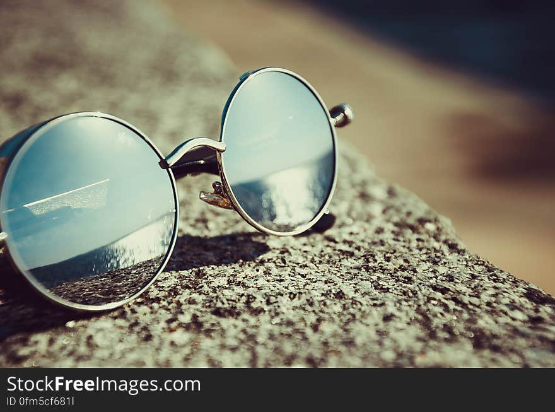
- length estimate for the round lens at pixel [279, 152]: 4.8 cm
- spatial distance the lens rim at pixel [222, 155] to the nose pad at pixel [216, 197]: 1.2 cm
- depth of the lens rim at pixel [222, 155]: 19.5 cm
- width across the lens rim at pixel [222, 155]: 4.8 cm
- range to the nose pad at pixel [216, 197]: 19.8 cm
